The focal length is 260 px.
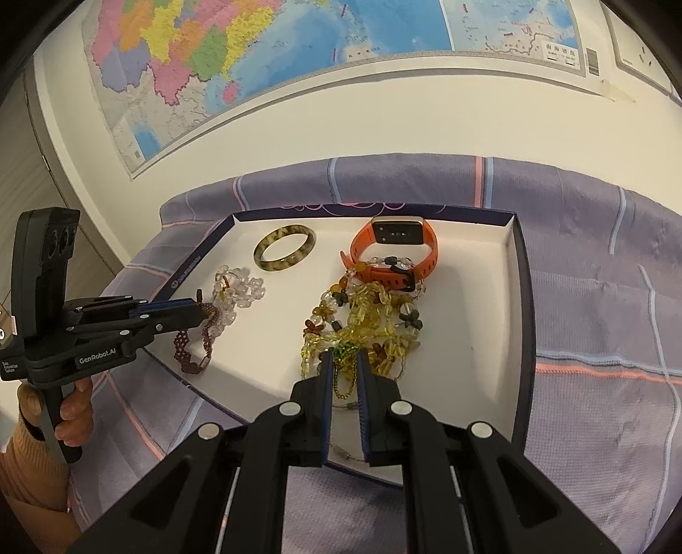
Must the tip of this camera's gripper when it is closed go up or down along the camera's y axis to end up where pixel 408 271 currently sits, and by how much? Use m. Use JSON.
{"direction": "up", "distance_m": 0.051}

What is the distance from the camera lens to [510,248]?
16.4 centimetres

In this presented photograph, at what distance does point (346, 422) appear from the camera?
126mm

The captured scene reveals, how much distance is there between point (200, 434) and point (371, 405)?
5.7cm

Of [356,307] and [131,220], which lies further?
[131,220]

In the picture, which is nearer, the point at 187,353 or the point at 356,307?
the point at 356,307

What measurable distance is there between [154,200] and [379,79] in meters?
0.627

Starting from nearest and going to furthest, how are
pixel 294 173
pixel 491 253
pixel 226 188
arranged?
pixel 491 253 < pixel 294 173 < pixel 226 188

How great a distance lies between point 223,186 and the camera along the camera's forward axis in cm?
37.0

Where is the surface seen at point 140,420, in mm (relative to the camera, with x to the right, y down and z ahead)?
(-173, 108, 153)

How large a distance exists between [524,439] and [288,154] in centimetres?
36.5

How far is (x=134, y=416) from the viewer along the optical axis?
0.157 m

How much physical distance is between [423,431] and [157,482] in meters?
0.076

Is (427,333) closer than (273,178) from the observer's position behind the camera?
Yes

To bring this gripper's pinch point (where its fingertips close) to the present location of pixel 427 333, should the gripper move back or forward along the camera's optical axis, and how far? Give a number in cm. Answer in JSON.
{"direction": "forward", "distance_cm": 2.1}

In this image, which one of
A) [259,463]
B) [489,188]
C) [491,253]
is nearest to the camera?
[259,463]

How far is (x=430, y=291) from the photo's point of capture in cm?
17.0

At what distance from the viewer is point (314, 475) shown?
11.1 centimetres

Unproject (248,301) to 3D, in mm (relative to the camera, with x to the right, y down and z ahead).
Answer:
(-78, 5, 209)

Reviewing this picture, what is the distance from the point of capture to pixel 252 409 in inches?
5.66

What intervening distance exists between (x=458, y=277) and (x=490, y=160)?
0.450ft

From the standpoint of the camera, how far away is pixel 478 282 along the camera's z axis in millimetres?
164

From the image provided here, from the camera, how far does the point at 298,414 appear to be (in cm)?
7.5

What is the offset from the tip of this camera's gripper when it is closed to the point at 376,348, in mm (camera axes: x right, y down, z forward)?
(18, -7, 11)

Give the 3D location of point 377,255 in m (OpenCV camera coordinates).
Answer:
(0.028, -0.032, 0.205)

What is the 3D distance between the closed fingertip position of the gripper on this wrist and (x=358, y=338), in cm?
2.3

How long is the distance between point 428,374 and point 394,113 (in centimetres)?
24.5
